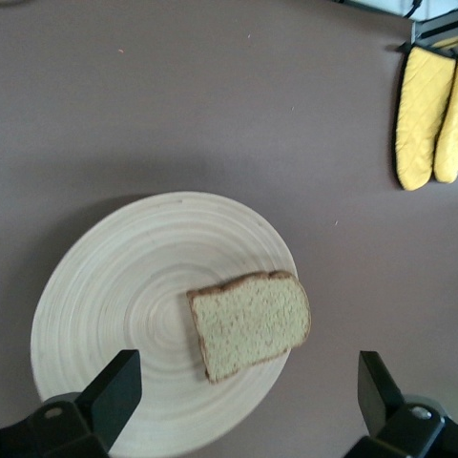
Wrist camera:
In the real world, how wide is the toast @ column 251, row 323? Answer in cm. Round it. About 14 centimeters.
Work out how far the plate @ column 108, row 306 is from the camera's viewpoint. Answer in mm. It's 381 millimeters away.
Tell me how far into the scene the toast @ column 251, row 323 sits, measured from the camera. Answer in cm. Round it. It's about 46 centimeters away.
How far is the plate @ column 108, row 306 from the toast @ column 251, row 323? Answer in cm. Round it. Best guess: 17 centimeters.
